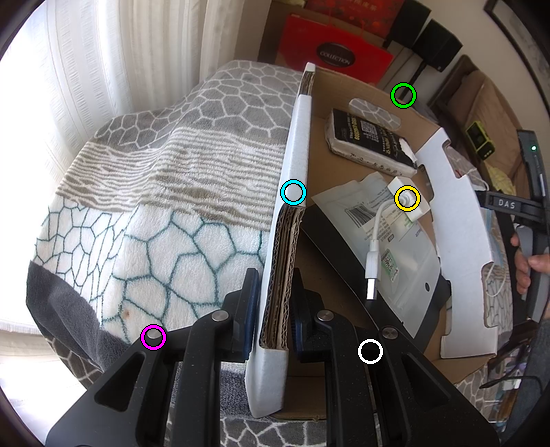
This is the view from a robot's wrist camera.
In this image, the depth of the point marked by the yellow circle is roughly 6 in.
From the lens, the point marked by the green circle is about 31 in away.
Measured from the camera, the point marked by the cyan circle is 3 in away.
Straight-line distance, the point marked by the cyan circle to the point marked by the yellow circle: 5 in.
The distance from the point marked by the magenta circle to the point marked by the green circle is 48 in.
